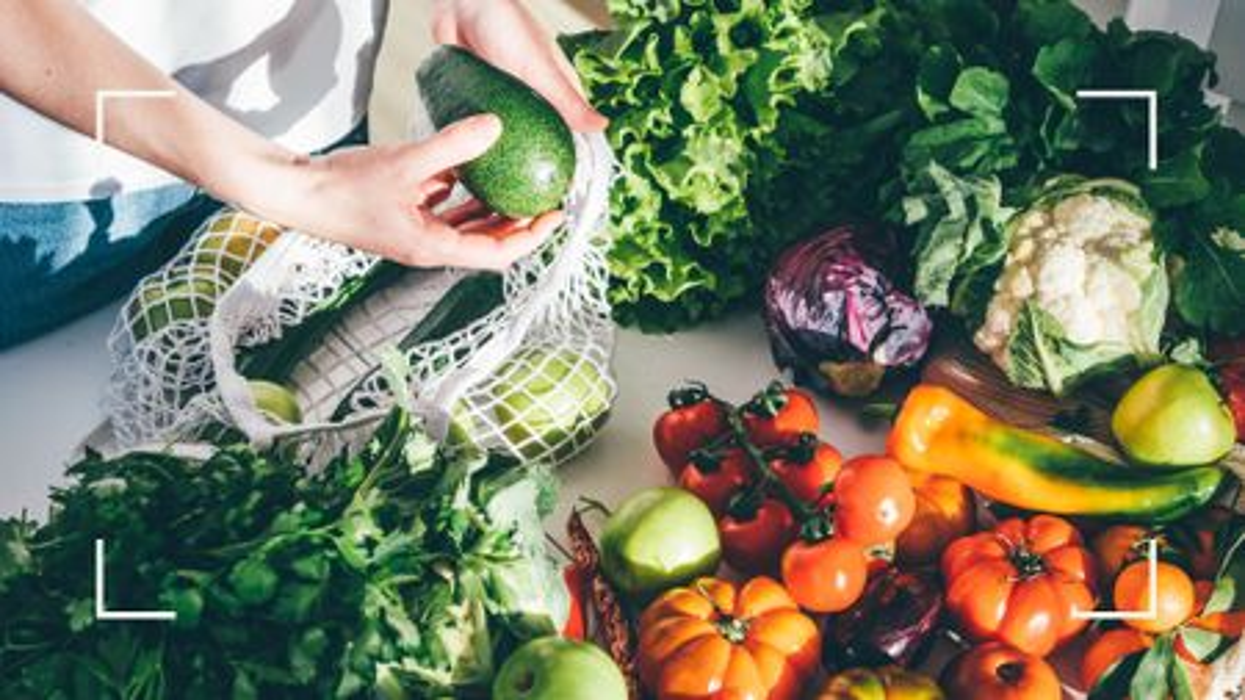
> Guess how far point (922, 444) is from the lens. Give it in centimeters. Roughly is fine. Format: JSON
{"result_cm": 150}
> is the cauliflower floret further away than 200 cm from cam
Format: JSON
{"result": false}
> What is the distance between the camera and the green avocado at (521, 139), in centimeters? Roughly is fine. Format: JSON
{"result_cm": 143}
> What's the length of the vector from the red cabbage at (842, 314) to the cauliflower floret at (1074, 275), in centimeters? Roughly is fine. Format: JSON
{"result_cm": 15}
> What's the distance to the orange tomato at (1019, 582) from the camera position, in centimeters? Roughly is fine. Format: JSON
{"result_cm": 141}
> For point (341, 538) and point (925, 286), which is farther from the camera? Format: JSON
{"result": "point (925, 286)"}
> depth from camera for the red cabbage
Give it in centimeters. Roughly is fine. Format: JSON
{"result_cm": 155}
